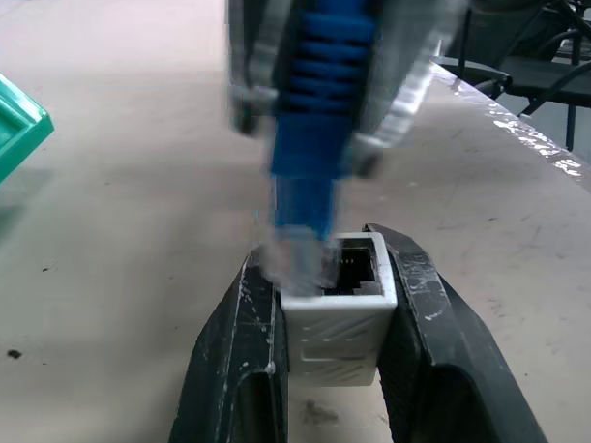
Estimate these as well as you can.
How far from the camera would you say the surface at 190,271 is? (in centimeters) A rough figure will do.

12 cm

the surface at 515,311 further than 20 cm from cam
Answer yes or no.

no

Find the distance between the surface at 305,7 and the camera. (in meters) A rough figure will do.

0.06 m

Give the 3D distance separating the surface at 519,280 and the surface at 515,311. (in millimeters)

15 mm

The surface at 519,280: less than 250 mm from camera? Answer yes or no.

yes

